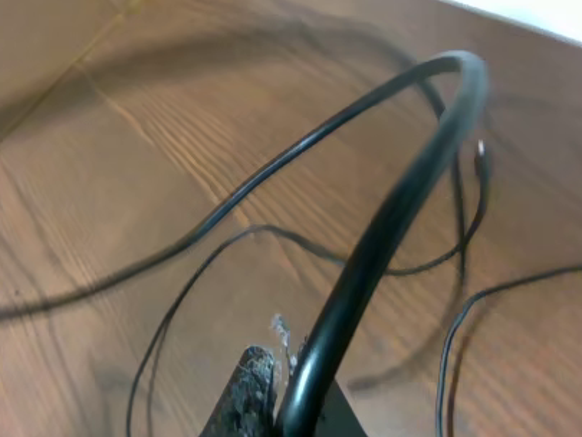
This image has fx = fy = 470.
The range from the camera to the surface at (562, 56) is 45.9 centimetres.
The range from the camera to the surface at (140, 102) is 67.0 centimetres.
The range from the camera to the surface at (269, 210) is 50.4 centimetres.
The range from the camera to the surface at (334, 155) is 50.6 centimetres.
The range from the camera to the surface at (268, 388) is 8.0 centimetres.
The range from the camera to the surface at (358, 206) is 46.8 centimetres.
